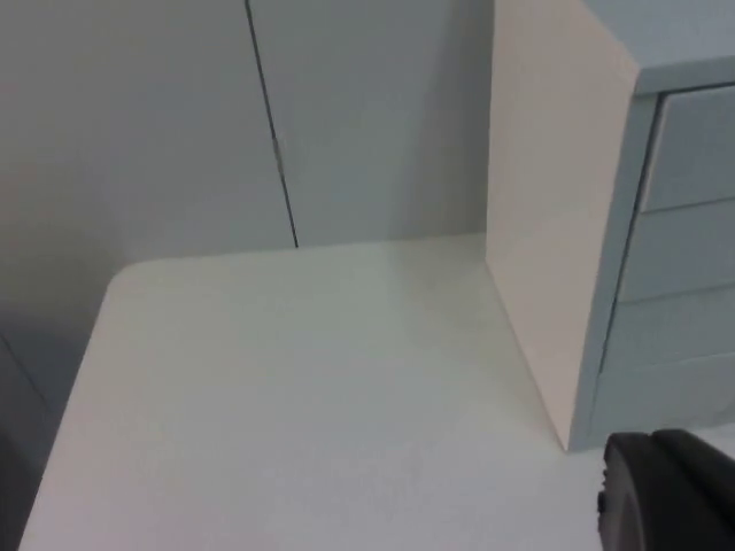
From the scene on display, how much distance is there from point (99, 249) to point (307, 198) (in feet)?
0.815

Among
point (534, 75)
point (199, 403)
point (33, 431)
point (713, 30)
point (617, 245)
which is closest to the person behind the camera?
point (713, 30)

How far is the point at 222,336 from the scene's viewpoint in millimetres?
732

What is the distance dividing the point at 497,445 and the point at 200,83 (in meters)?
0.439

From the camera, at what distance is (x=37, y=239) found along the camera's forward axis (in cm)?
79.8

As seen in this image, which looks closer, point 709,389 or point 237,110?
point 709,389

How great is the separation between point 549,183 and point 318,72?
276 mm

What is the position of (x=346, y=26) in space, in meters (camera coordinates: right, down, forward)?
(-0.024, -0.243, 0.657)

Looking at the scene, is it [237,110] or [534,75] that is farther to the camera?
[237,110]

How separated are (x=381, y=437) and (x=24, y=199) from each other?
46.5 centimetres

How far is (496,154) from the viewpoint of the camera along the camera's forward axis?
2.198ft

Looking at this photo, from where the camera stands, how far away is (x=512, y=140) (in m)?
0.608

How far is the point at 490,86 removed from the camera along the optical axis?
0.705 m

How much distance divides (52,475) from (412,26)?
51.9 cm

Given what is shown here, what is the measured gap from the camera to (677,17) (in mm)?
403

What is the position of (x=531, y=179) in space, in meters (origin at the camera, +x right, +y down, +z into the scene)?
(0.128, -0.088, 0.570)

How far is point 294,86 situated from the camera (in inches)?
27.27

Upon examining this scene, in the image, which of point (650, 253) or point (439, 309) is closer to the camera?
point (650, 253)

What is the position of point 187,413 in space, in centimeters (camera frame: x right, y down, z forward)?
(-17.2, 11.7, 66.0)

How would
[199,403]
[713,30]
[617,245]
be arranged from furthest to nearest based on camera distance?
[199,403] → [617,245] → [713,30]

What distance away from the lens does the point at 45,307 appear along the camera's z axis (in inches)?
33.99

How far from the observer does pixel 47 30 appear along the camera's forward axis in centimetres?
64.2

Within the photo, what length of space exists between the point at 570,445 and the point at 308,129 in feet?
1.306
